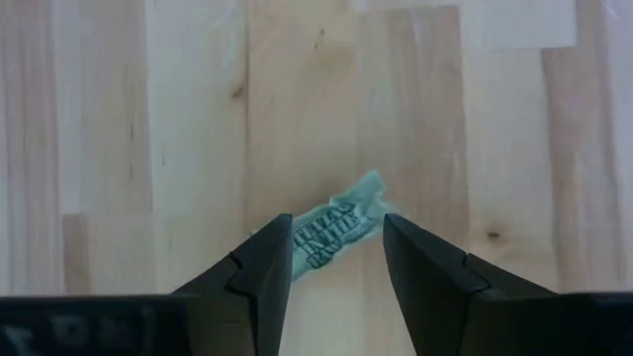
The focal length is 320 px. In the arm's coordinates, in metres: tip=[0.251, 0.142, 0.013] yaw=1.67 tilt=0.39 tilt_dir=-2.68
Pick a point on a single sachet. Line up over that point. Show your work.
Single sachet: at (336, 229)
Spot straight below the gripper: (346, 226)
Gap right in the image ≈ -0.003 m
Gap up in the image ≈ -0.001 m
Image right, in the arm's axes = (cos(yaw), sin(yaw)) = (cos(1.67), sin(1.67)) = (-0.099, 0.995)
Image up, in the arm's axes = (-sin(yaw), cos(yaw)) = (-0.995, -0.099)
Move = gap right × image right + gap up × image up = -0.003 × (-0.099, 0.995) + (-0.001) × (-0.995, -0.099) = (0.001, -0.003) m
Goal = tip + move = (0.251, 0.142) + (0.001, -0.003) = (0.252, 0.139) m
Length of the move = √(0.001² + (-0.003)²) = 0.003 m
Lined up already (within 0.02 m)? 0.003 < 0.02, so yes
